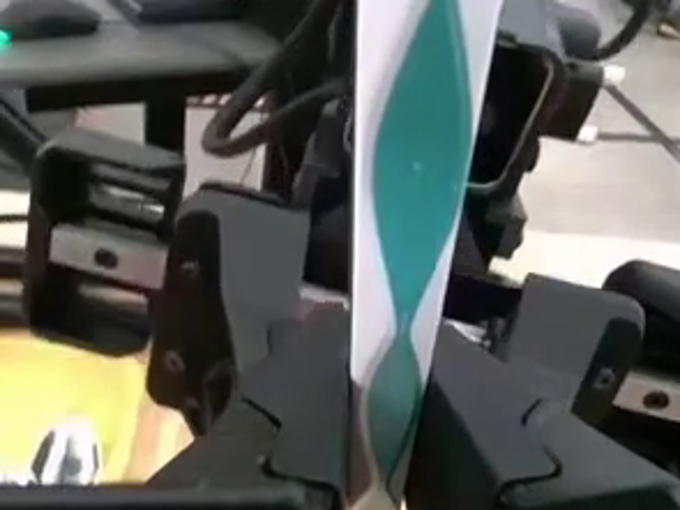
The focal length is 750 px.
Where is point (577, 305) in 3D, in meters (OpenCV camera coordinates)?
(0.052, 0.011, 0.168)

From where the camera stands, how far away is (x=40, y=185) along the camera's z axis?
17.2cm

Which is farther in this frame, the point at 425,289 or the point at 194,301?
the point at 194,301

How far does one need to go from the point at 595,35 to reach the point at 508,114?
0.027 metres

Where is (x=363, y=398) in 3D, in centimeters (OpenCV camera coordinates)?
(0.2, 1.5, 8.2)

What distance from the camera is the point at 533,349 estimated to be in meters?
0.165

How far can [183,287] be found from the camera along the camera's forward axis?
0.168m

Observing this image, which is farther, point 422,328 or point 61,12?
point 61,12

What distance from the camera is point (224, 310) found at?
0.157 meters

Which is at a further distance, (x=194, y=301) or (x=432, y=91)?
(x=194, y=301)

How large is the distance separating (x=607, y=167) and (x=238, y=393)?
117.11 inches

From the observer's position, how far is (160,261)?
184 millimetres

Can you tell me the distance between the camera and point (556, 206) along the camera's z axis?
101.32 inches

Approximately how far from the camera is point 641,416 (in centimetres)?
19.3

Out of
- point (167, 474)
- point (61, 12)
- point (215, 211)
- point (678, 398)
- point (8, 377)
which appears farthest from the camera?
point (61, 12)

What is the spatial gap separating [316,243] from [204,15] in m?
0.789

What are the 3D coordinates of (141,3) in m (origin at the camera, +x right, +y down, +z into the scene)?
(-0.243, -0.307, 0.885)

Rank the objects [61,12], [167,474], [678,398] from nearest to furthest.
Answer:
[167,474] → [678,398] → [61,12]

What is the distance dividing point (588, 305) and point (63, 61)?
2.374 ft

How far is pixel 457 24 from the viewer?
0.064 m

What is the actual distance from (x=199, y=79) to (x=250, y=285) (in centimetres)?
71.3

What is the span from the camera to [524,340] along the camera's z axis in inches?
6.50

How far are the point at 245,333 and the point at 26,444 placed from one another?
0.334 m
